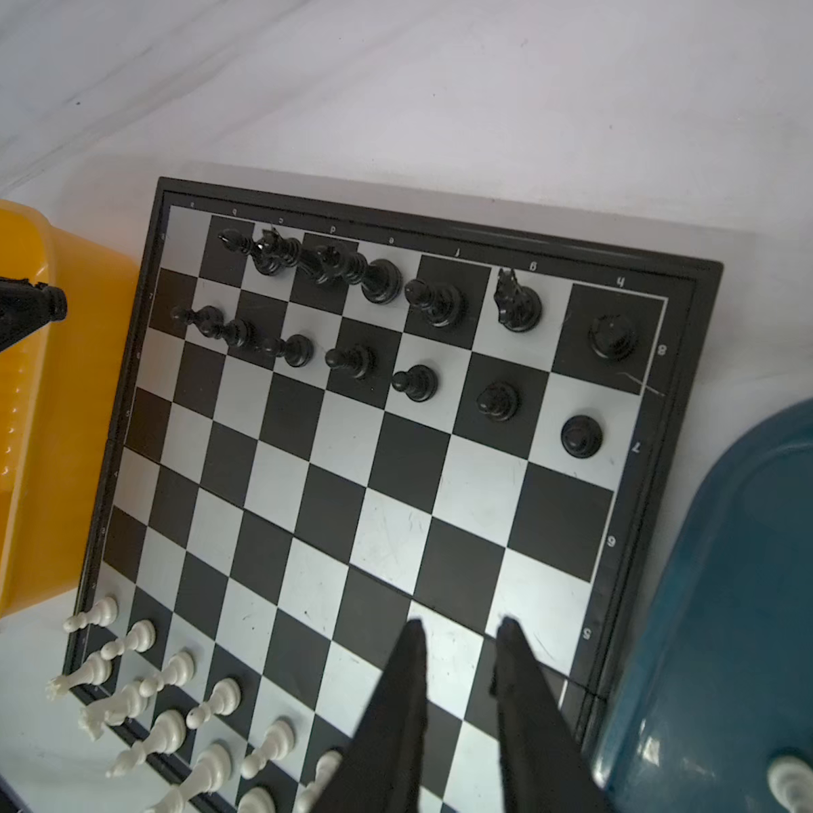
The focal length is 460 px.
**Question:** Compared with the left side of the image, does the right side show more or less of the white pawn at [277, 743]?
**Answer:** Less.

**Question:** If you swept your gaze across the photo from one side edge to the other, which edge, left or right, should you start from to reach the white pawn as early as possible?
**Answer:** Left.

